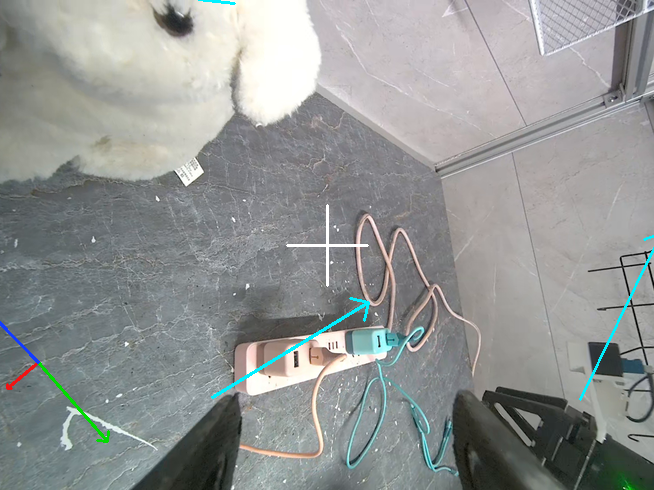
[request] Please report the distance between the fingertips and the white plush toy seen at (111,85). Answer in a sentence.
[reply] From the fingertips, the distance to the white plush toy seen at (111,85) comes to 0.146 m.
